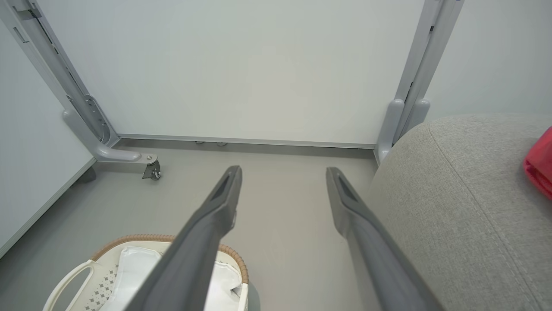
Which lies at a shorter distance from the camera: the spot at pixel (262, 93) or the spot at pixel (457, 231)?
Answer:
the spot at pixel (457, 231)
Which lies at a shorter distance from the camera: the spot at pixel (273, 178) or the spot at pixel (322, 11)?
Answer:
the spot at pixel (322, 11)
Which lies at a shorter distance from the camera: the spot at pixel (183, 98) or the spot at pixel (470, 51)?
Answer:
the spot at pixel (470, 51)
